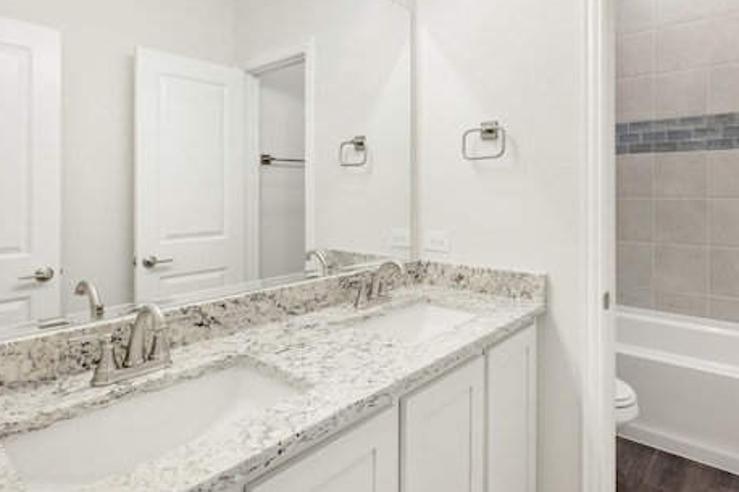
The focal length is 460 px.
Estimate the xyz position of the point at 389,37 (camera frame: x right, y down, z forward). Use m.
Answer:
(0.09, -0.87, 1.83)

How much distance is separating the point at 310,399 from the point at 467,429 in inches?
21.6

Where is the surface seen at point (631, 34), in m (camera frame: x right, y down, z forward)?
(1.73, -1.39, 2.78)

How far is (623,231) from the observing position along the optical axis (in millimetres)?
2921

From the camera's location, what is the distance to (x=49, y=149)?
1025 mm

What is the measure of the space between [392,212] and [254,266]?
69 cm

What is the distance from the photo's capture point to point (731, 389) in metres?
2.07

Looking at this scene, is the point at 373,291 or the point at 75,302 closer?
the point at 75,302

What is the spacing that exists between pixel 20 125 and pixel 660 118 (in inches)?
124

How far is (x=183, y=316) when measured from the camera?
1.23 metres

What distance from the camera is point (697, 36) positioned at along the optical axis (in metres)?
2.52

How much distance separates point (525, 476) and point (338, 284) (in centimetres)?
91

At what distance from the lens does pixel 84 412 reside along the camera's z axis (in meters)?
0.92

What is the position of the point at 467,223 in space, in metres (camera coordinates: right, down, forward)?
(0.40, -0.09, 1.82)

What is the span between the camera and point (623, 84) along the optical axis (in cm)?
285

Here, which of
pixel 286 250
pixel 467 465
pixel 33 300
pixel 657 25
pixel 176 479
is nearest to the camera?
pixel 176 479

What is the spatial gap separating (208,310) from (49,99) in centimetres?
61

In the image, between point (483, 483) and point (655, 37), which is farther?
point (655, 37)

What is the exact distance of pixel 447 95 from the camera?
1820mm

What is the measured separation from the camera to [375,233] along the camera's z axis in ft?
6.14

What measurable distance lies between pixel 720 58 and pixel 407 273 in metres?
2.31

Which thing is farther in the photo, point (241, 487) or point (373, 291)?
point (373, 291)

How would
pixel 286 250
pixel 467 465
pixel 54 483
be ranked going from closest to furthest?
pixel 54 483, pixel 467 465, pixel 286 250
